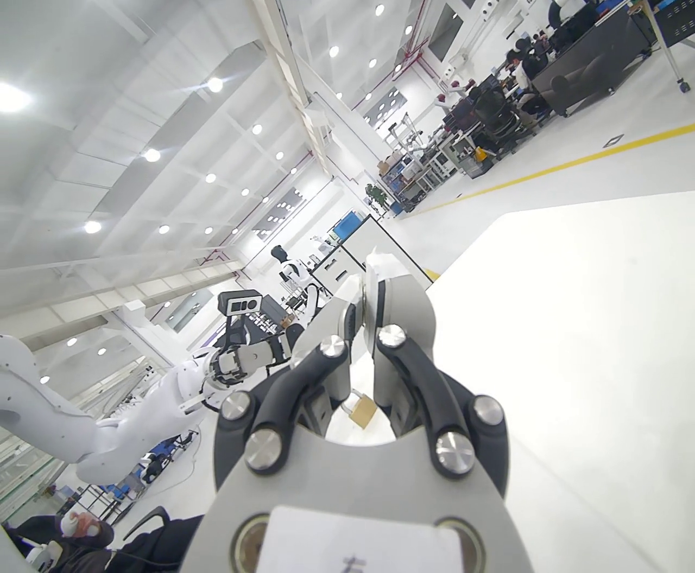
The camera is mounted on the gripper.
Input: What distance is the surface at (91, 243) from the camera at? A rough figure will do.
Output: 350cm
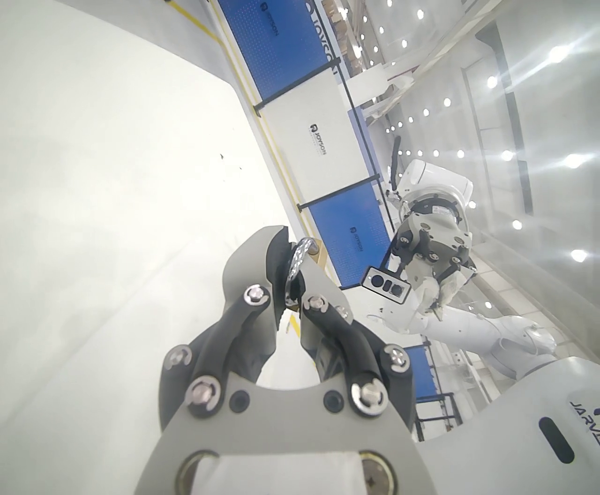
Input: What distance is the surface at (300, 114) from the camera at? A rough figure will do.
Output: 288cm
